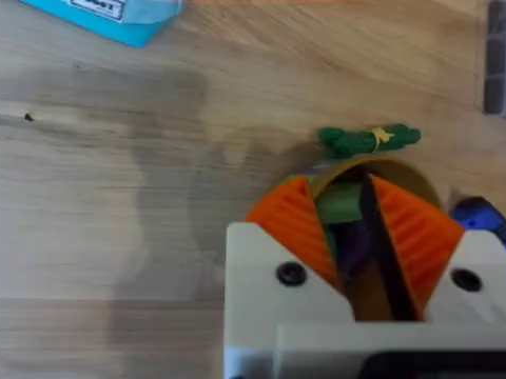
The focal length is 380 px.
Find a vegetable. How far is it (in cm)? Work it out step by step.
Position in the image: (367, 137)
Opposite edges: (321, 144), (419, 139)
Size in pixels = √((419 - 321)² + (144 - 139)²) = 98 px
Real size ≈ 9.6 cm
Depth = focal length · real size / size in pixels = 380 · 9.6 / 98 = 37.2 cm
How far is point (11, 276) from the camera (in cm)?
28.3
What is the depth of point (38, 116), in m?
0.28
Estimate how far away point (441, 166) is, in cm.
42.0
